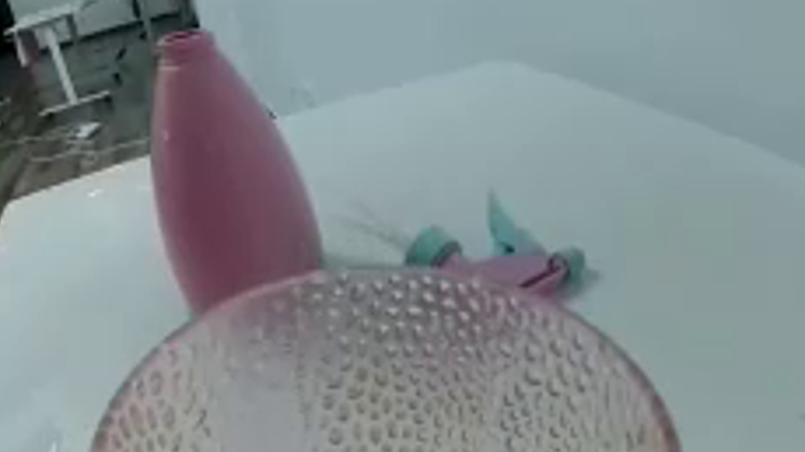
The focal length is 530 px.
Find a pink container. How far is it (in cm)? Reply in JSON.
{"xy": [229, 183], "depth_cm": 24.4}
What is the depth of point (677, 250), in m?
0.287
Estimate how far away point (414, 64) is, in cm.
101.1
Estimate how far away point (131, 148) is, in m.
2.829
